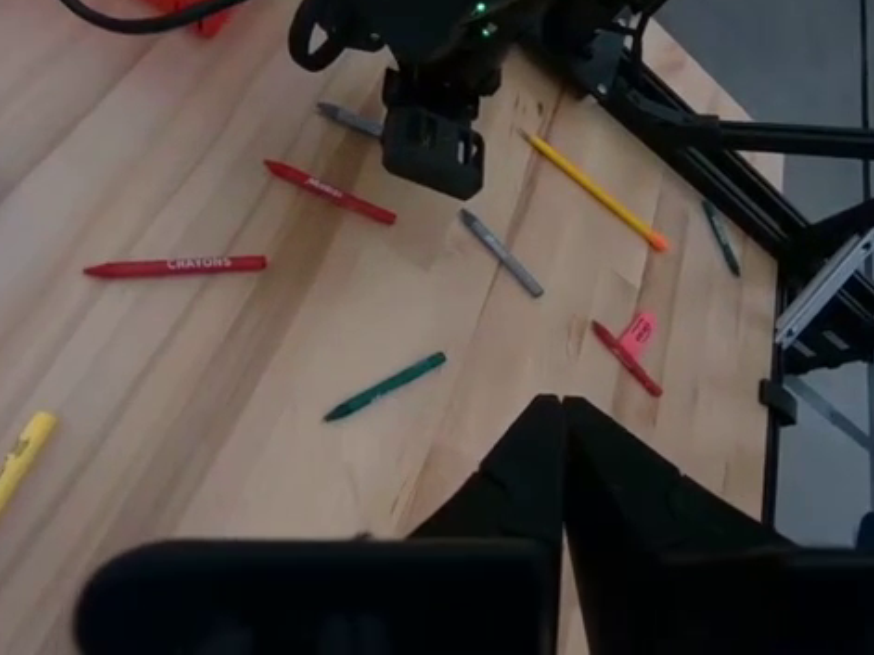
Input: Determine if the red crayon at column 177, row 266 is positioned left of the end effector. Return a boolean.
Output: True
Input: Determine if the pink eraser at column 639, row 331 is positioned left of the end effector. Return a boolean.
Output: False
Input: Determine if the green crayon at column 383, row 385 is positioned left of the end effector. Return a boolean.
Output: True
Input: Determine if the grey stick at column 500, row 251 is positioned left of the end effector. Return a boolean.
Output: True
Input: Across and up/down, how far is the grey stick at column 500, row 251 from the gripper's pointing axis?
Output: Left: 21 millimeters, down: 46 millimeters.
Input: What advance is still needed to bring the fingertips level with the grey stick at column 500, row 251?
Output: Roughly 349 millimeters.
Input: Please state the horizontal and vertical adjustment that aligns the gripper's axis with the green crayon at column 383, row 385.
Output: Left: 91 millimeters, down: 105 millimeters.
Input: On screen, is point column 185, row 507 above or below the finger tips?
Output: Below.
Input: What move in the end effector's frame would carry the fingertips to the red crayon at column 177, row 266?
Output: Left: 191 millimeters, down: 24 millimeters, forward: 215 millimeters.
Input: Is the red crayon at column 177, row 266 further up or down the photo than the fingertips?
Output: Up.
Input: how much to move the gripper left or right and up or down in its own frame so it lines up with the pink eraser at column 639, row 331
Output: Right: 98 millimeters, down: 126 millimeters.
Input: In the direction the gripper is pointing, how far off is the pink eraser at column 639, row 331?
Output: Roughly 392 millimeters.
